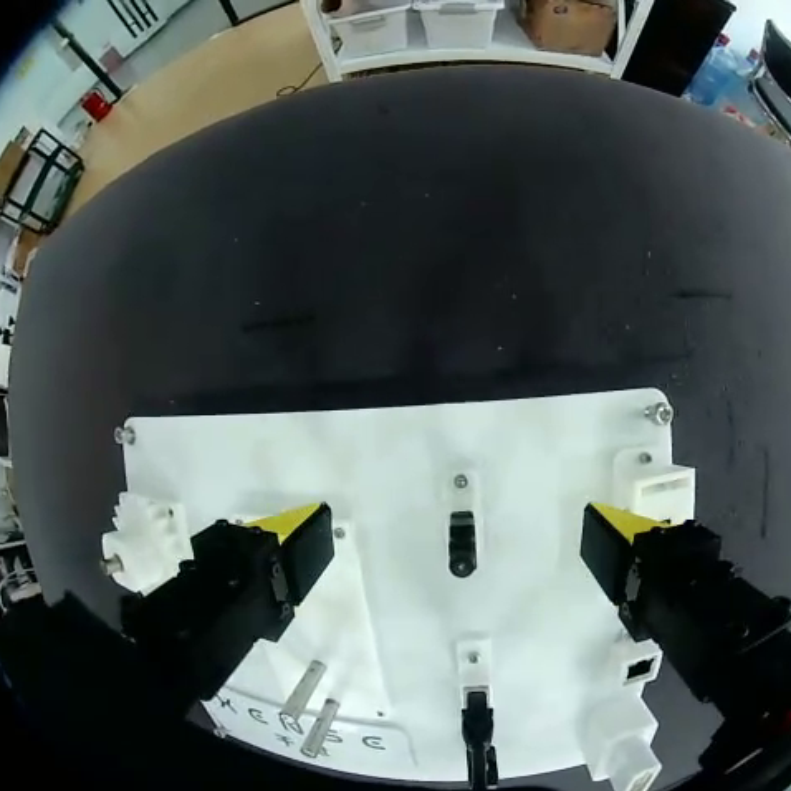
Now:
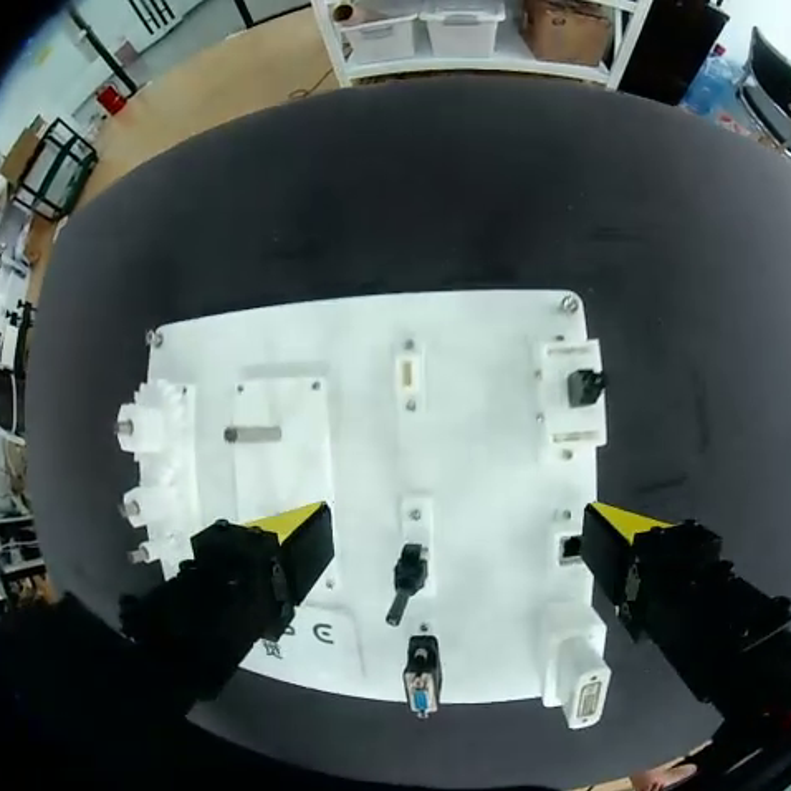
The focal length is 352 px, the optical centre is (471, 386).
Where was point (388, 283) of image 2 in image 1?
[418, 382]
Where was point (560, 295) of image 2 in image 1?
[642, 398]
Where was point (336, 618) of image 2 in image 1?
[387, 732]
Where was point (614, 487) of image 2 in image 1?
hidden
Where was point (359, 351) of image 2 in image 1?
[390, 482]
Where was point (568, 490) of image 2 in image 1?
hidden
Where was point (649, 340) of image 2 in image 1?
[725, 434]
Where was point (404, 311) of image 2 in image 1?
[446, 429]
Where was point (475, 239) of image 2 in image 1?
[533, 314]
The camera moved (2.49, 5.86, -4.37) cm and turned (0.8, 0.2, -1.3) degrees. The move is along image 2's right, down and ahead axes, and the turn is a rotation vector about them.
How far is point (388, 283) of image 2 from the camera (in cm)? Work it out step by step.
Match in image 1: (418, 382)
Lens distortion: small
Without the rotation = (418, 382) rotated by (-0.8, -0.2, 1.3) degrees = (417, 386)
Disparity in y = 386 - 283 = 103 px
Pixels from centre = 386 - 386 = 0 px
Depth = (focal length * move down - pixels from centre * move ahead) / disparity = (352 * 5.86 - 0 * (-4.37)) / 103 = (2062.72 - 0) / 103 = 2062.72 / 103 = 20.0 cm
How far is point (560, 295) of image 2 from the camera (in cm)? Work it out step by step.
Match in image 1: (642, 398)
Lens distortion: too large to triangulate
Depth: about 18.4 cm
